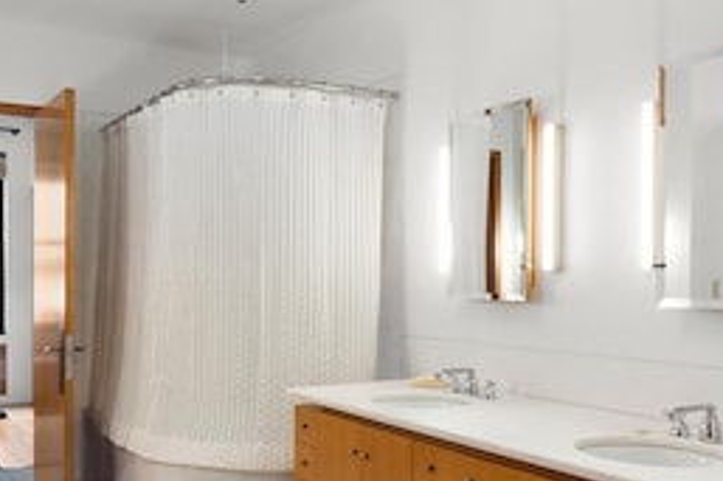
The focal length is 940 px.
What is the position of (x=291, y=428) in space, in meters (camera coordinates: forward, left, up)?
(4.02, 0.29, -0.80)

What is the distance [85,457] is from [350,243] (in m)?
2.25

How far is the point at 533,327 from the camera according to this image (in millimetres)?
3460

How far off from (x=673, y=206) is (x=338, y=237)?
5.44 feet

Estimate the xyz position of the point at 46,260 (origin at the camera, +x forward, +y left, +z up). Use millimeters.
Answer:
(5019, 1652, -99)

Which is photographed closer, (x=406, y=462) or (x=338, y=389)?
(x=406, y=462)

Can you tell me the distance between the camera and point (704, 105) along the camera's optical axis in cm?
273

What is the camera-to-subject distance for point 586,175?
322 centimetres

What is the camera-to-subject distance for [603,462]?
7.58 ft

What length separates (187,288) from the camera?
409cm

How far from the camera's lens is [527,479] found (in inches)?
100

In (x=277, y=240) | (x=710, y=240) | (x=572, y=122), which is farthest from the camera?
(x=277, y=240)

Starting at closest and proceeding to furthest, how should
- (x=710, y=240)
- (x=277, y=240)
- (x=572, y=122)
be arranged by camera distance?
(x=710, y=240)
(x=572, y=122)
(x=277, y=240)

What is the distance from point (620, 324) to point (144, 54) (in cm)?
356

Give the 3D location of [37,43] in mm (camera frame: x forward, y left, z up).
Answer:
(5300, 1803, 1105)

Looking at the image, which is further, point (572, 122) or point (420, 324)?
point (420, 324)

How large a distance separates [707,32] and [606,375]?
1148mm

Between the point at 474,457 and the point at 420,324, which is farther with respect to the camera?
the point at 420,324

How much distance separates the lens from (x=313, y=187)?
4.06 metres

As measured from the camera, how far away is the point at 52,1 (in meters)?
4.84

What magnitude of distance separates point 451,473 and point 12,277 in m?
7.00

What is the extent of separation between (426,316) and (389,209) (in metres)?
0.57

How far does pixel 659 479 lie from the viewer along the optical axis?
2.10 metres
